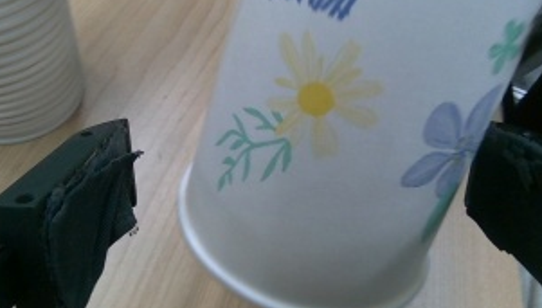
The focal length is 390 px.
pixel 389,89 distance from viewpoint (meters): 0.06
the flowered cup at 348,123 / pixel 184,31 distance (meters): 0.21
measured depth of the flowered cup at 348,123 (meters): 0.07
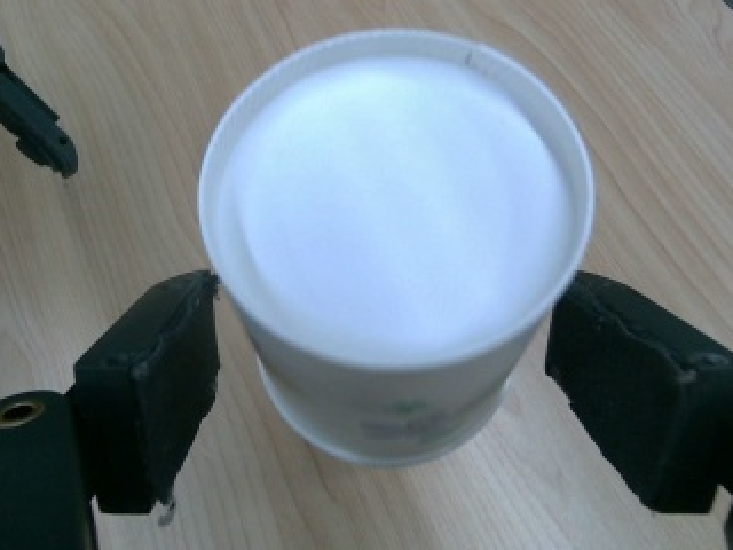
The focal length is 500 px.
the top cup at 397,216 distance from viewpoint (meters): 0.10
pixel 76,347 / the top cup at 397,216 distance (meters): 0.23
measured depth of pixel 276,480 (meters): 0.23
